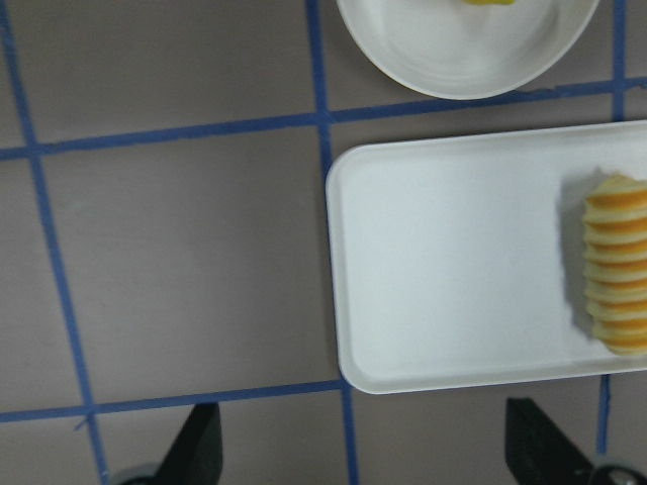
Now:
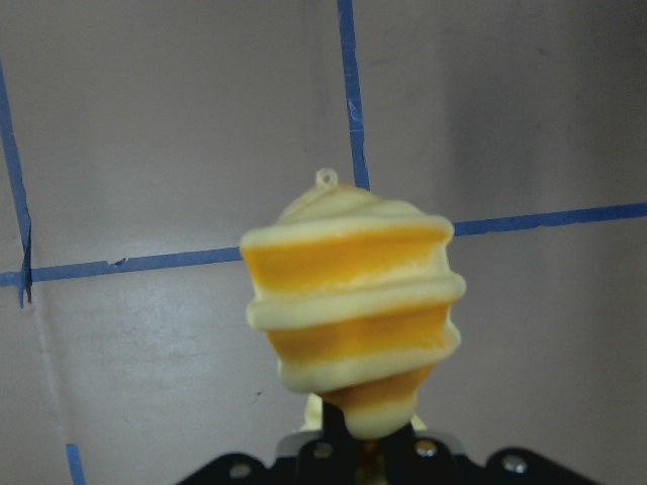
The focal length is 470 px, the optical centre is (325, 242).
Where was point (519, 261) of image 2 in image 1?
[166, 169]
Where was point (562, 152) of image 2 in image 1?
[189, 70]
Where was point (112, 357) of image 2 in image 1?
out of view
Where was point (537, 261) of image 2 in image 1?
[181, 169]
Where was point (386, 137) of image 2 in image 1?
[34, 58]
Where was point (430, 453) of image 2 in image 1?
on the gripper
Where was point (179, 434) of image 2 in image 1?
out of view
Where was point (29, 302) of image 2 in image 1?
out of view
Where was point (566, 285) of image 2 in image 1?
[210, 191]
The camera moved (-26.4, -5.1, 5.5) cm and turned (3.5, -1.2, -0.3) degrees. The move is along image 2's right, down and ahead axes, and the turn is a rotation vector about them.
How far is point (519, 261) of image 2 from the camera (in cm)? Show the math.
In image 1: (166, 169)
Lens distortion: small
Without the rotation = (166, 169) rotated by (-3.5, 1.2, 0.3) degrees = (178, 198)
Parallax in x = 178 − 519 = -341 px
Pixels from centre = 178 − 325 = -147 px
Depth = (focal length × move right − pixels from centre × move ahead) ÷ parallax = (470 × (-26.4) − (-147) × 5.5) ÷ (-341) = (-12408 − (-808.5)) ÷ (-341) = -11599.5 ÷ (-341) = 34.0 cm
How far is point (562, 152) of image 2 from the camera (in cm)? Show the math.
In image 1: (189, 70)
Lens distortion: small
Without the rotation = (189, 70) rotated by (-3.5, 1.2, 0.3) degrees = (203, 102)
Parallax in x = 203 − 562 = -359 px
Pixels from centre = 203 − 325 = -122 px
Depth = (focal length × move right − pixels from centre × move ahead) ÷ parallax = (470 × (-26.4) − (-122) × 5.5) ÷ (-359) = (-12408 − (-671)) ÷ (-359) = -11737 ÷ (-359) = 32.7 cm
